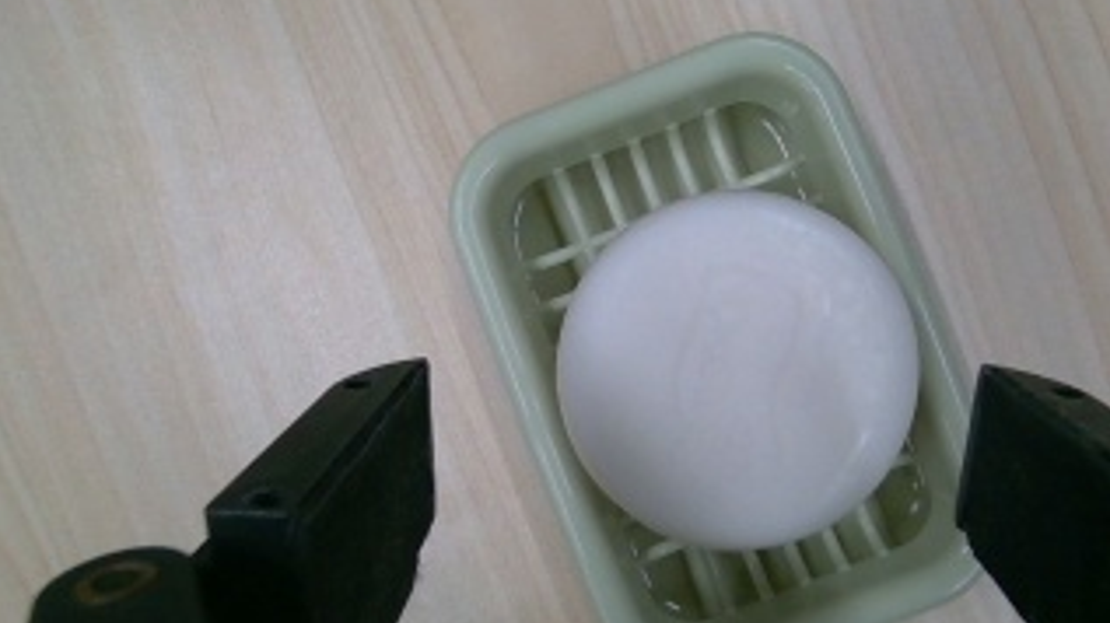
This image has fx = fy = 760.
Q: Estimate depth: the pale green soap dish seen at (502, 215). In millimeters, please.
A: 158
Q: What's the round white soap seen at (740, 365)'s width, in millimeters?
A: 64
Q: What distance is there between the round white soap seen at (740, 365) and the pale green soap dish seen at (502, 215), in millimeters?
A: 60
